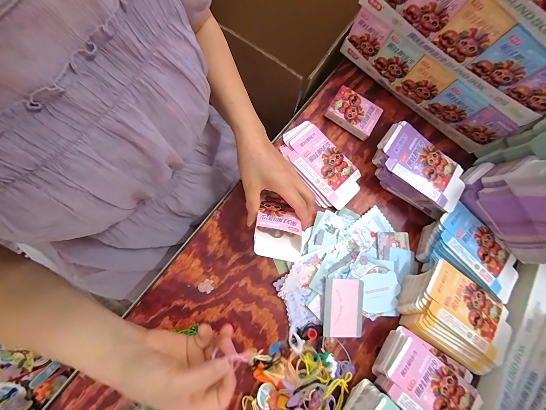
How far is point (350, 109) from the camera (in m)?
0.43
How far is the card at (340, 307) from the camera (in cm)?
37.1
